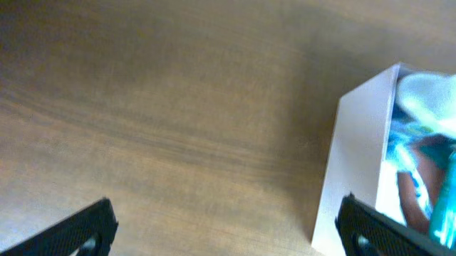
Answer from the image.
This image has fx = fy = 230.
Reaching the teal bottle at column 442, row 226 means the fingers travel 22.6 cm right, 12.7 cm down and 10.1 cm forward.
